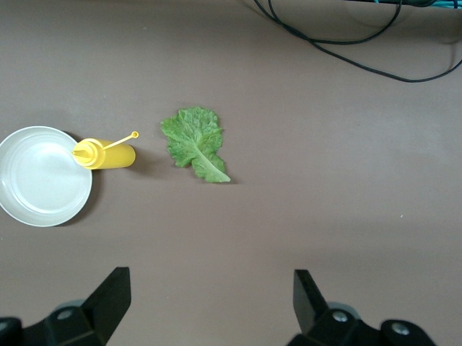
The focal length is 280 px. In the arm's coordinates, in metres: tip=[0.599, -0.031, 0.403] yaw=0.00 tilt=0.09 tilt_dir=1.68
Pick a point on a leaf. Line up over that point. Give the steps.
Leaf: at (193, 131)
Where the gripper would land: (227, 198)
Offset right in the picture ≈ -0.065 m
Offset up in the picture ≈ 0.134 m
Picture right, in the arm's axes = (cos(yaw), sin(yaw)) = (cos(0.00), sin(0.00)) = (1.000, 0.000)
Picture up, in the arm's axes = (-sin(yaw), cos(yaw)) = (0.000, 1.000)
Move = offset right × picture right + offset up × picture up = -0.065 × (1.000, 0.000) + 0.134 × (0.000, 1.000) = (-0.065, 0.134) m
Target = tip + move = (0.599, -0.031) + (-0.065, 0.134) = (0.534, 0.103) m
Length of the move = √((-0.065)² + 0.134²) = 0.149 m
Already lined up (within 0.02 m)? 0.149 ≥ 0.02, so no
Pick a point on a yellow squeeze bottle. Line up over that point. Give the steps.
Yellow squeeze bottle: at (95, 154)
Where the gripper would land: (227, 198)
Offset right in the picture ≈ -0.193 m
Offset up in the picture ≈ 0.085 m
Picture right, in the arm's axes = (cos(yaw), sin(yaw)) = (cos(0.00), sin(0.00)) = (1.000, 0.000)
Picture up, in the arm's axes = (-sin(yaw), cos(yaw)) = (0.000, 1.000)
Move = offset right × picture right + offset up × picture up = -0.193 × (1.000, 0.000) + 0.085 × (0.000, 1.000) = (-0.193, 0.085) m
Target = tip + move = (0.599, -0.031) + (-0.193, 0.085) = (0.406, 0.054) m
Length of the move = √((-0.193)² + 0.085²) = 0.211 m
Already lined up (within 0.02 m)? 0.211 ≥ 0.02, so no
